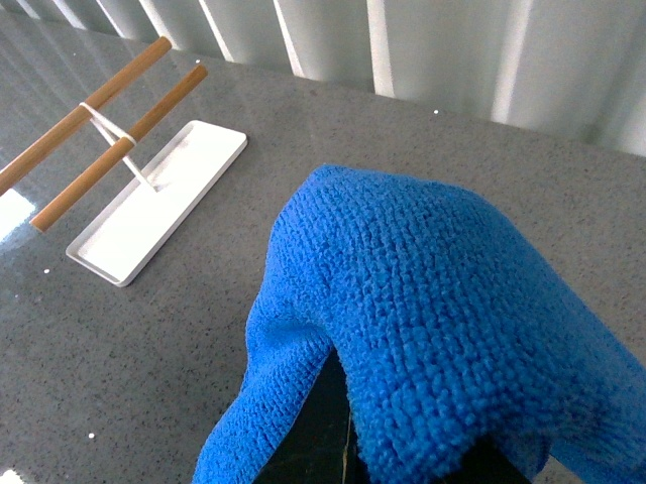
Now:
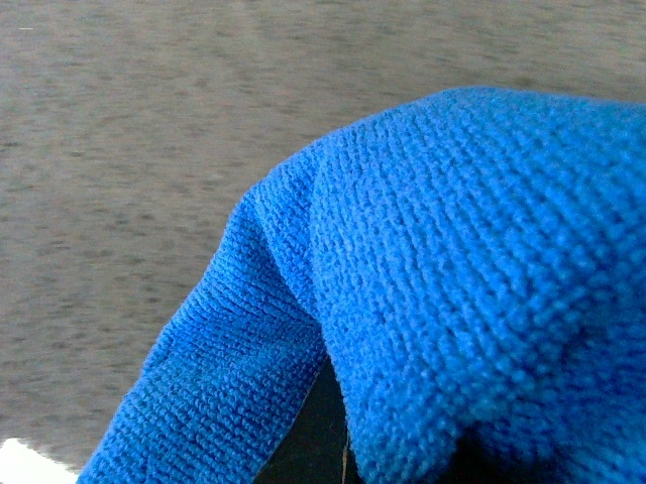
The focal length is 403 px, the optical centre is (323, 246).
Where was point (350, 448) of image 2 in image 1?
on the gripper
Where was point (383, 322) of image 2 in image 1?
moved
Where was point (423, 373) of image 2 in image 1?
moved
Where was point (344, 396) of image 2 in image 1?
on the gripper
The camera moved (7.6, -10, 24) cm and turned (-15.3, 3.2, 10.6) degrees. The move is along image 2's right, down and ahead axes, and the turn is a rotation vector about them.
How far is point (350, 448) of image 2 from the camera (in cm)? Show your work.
Match in image 1: it moves with the camera, so can't triangulate
Depth ≈ 6.1 cm
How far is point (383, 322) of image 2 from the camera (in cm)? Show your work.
Match in image 1: it moved, so can't triangulate
Depth ≈ 6.0 cm
